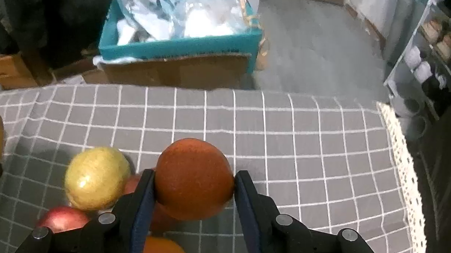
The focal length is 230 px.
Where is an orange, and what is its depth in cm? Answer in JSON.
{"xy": [194, 178], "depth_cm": 9.9}
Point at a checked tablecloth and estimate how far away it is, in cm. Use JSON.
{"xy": [298, 139], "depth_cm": 28.4}
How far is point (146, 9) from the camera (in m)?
0.476
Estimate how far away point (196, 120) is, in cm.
30.1
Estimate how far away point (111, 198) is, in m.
0.214
